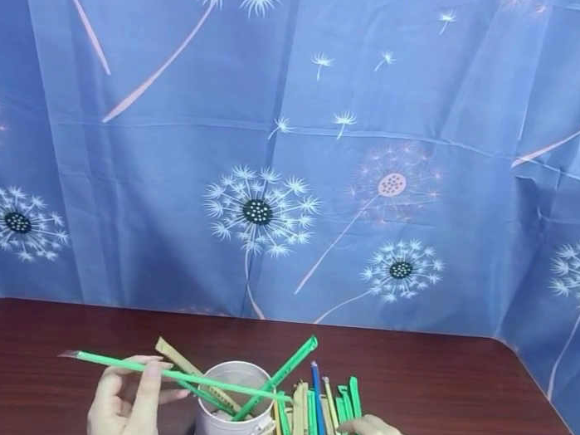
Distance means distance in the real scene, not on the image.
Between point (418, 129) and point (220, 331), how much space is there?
489 millimetres

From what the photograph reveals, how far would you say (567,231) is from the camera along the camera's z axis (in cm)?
59.6

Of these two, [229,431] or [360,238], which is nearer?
[229,431]

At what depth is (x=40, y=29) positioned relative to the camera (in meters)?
0.446

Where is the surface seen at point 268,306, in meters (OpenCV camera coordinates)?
(-0.040, 0.183, 0.721)

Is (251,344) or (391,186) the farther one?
(251,344)

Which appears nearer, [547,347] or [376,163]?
[376,163]

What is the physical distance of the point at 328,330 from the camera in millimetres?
754

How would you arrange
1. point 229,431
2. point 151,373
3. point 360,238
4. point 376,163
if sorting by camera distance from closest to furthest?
point 151,373
point 229,431
point 376,163
point 360,238

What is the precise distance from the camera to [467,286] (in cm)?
70.5

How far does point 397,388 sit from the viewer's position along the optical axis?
0.633 meters

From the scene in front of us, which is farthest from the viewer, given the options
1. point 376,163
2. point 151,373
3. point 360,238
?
point 360,238

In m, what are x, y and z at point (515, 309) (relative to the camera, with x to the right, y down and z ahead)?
(0.420, 0.190, 0.728)

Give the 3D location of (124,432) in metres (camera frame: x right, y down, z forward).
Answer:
(-0.134, 0.194, 0.315)

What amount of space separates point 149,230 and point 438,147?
0.444m

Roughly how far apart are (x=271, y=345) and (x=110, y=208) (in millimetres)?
349

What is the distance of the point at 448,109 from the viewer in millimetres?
532

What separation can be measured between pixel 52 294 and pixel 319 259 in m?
0.466

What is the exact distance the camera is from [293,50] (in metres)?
0.474

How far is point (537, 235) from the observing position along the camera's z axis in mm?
641

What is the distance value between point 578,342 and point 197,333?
2.084ft

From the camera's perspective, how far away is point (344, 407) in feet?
1.918

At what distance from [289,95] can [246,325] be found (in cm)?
46.0
